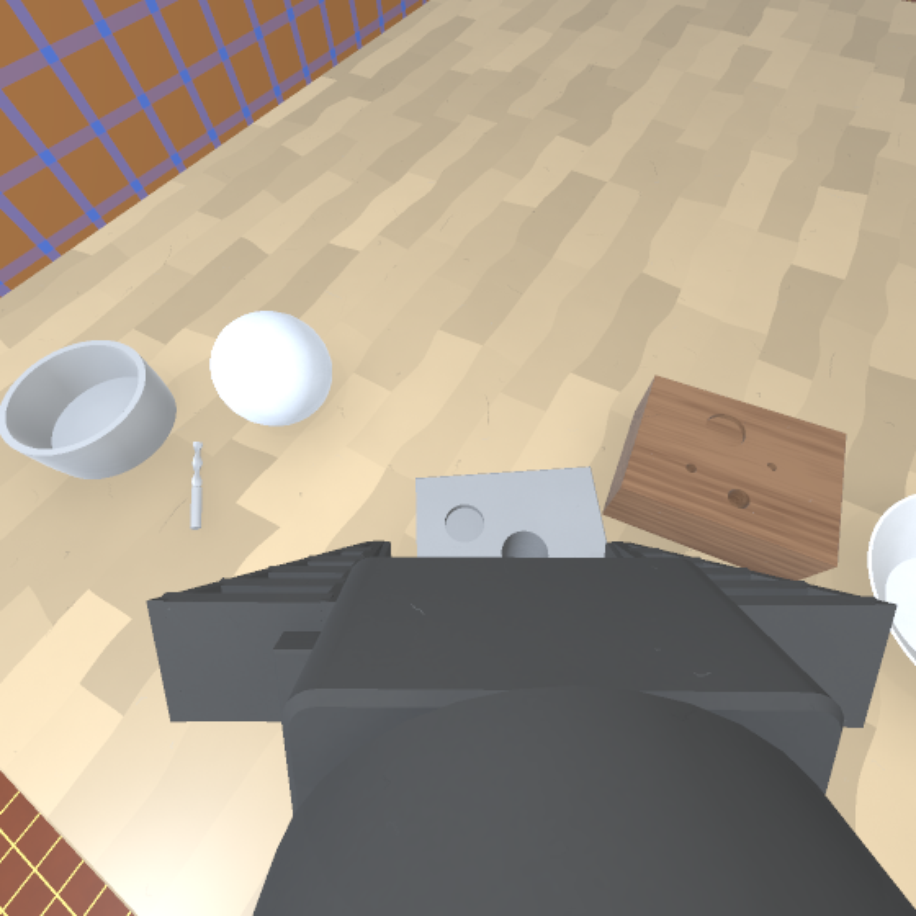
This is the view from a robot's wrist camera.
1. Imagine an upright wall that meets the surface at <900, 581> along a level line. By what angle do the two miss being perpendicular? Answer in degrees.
0 deg
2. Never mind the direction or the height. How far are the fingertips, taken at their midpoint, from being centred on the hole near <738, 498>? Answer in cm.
12.9 centimeters
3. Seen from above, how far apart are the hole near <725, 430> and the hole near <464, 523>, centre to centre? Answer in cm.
15.0 centimeters
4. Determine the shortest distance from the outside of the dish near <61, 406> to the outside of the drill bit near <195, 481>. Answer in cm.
2.1 centimeters
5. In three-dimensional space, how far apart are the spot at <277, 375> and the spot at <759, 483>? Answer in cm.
25.0 centimeters
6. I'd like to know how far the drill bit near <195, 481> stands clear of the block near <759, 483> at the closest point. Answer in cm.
22.8 centimeters
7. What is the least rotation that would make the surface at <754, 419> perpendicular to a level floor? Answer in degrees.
90 deg
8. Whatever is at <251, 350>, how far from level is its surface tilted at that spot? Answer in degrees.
22 deg
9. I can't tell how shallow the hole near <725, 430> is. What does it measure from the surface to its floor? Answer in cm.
0.3 centimeters
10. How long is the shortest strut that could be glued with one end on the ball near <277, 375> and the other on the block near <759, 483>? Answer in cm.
17.3 centimeters
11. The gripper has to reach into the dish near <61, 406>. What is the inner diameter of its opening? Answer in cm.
7.4 centimeters
